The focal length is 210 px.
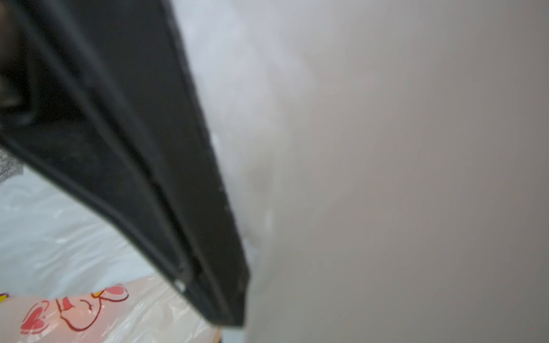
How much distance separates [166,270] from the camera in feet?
0.190

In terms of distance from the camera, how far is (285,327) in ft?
0.652

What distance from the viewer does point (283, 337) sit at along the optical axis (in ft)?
0.641

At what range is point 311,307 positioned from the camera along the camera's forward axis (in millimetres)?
155
